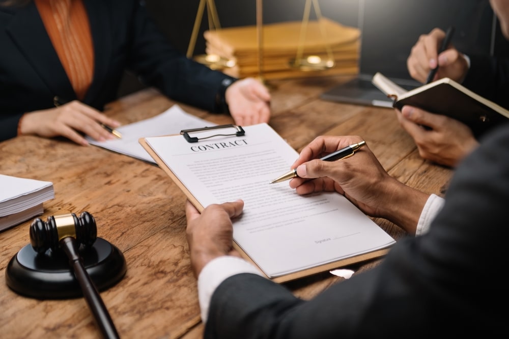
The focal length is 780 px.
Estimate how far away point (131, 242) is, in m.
0.88
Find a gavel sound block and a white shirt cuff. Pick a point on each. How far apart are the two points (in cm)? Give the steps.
Gavel sound block: at (54, 263), depth ≈ 79.4 cm
White shirt cuff: at (219, 277), depth ≈ 75.0 cm
Difference across the image ≈ 17.0 cm
Depth difference = 79.4 − 75.0 = 4.4 cm
Straight-line distance = √(difference across the image² + depth difference²) = √(17.0² + 4.4²) = 17.6 cm
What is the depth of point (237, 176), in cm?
94.1
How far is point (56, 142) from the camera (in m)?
1.19
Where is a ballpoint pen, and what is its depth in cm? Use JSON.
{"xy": [327, 158], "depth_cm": 93.1}
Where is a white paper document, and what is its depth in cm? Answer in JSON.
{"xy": [270, 205], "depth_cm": 89.8}
